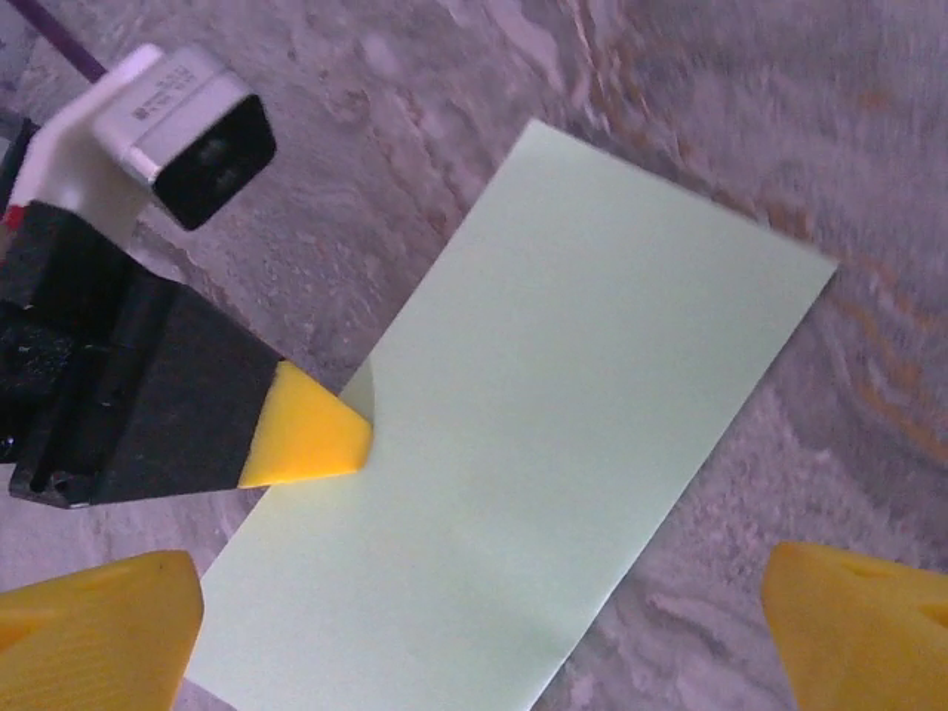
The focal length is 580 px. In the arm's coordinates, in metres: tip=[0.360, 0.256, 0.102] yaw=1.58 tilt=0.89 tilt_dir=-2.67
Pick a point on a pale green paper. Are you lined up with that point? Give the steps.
Pale green paper: at (560, 374)
Where the gripper would land, going straight down: (624, 563)
Gap right in the picture ≈ -0.013 m
Gap up in the picture ≈ 0.056 m
Picture right, in the arm's axes = (cos(yaw), sin(yaw)) = (cos(1.58), sin(1.58)) = (-0.009, 1.000)
Picture up, in the arm's axes = (-sin(yaw), cos(yaw)) = (-1.000, -0.009)
Move = gap right × picture right + gap up × picture up = -0.013 × (-0.009, 1.000) + 0.056 × (-1.000, -0.009) = (-0.056, -0.014) m
Goal = tip + move = (0.360, 0.256) + (-0.056, -0.014) = (0.304, 0.242) m
Distance to move = √((-0.056)² + (-0.014)²) = 0.058 m
Lined up (within 0.02 m)? 0.058 ≥ 0.02, so no
